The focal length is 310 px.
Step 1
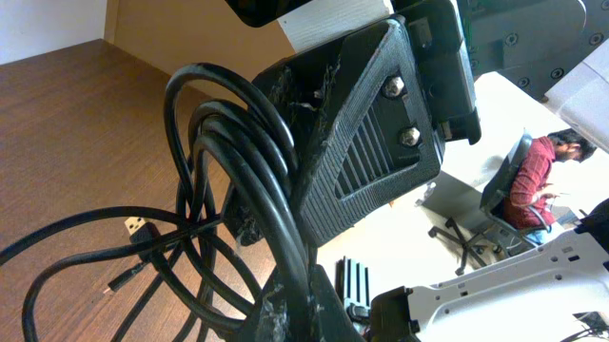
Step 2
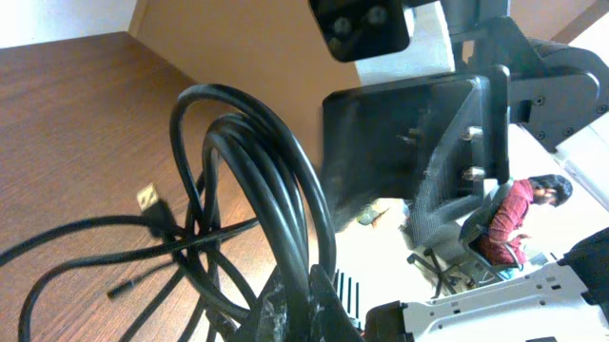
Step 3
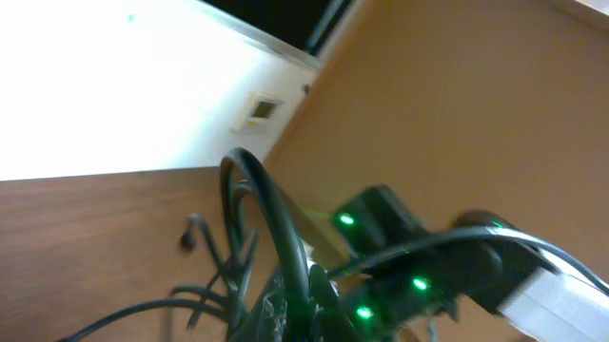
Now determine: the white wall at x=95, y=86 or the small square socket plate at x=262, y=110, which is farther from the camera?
the small square socket plate
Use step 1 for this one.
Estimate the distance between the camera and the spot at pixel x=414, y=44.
12.6 cm
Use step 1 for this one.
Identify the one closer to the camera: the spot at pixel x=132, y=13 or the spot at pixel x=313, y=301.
the spot at pixel x=313, y=301
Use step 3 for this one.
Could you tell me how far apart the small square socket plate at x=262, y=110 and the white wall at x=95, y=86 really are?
42.4 cm
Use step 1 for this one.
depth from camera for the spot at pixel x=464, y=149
230.7 cm
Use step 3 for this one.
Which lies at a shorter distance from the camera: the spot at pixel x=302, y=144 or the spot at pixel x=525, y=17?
the spot at pixel x=525, y=17
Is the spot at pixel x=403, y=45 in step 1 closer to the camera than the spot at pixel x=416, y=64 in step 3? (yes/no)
yes
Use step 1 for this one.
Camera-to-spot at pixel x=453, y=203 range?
258.6 cm
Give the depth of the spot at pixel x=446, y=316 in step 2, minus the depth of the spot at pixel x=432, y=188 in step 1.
-219.6 cm
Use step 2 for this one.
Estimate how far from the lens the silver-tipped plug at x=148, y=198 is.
50.0 cm
